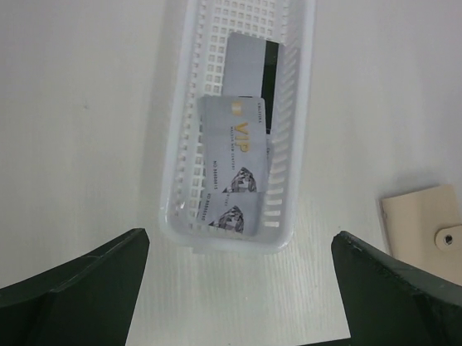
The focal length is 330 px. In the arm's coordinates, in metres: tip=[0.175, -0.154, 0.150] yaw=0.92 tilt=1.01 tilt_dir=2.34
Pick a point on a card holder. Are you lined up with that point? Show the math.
Card holder: at (425, 230)
Where the gripper would land if lowered straight down: (208, 238)
Offset right in the image ≈ 0.214 m
Offset up in the image ≈ 0.008 m
Image right, in the arm's axes = (cos(yaw), sin(yaw)) = (cos(0.92), sin(0.92)) = (0.606, 0.796)
Image up, in the arm's axes = (-sin(yaw), cos(yaw)) = (-0.796, 0.606)
Move = offset right * image right + offset up * image up = 0.214 * (0.606, 0.796) + 0.008 * (-0.796, 0.606) = (0.123, 0.175) m
Goal = tip + move = (0.175, -0.154) + (0.123, 0.175) = (0.298, 0.021) m
Length of the move = sqrt(0.123^2 + 0.175^2) = 0.214 m
Lined up (within 0.02 m)? 0.214 >= 0.02, so no
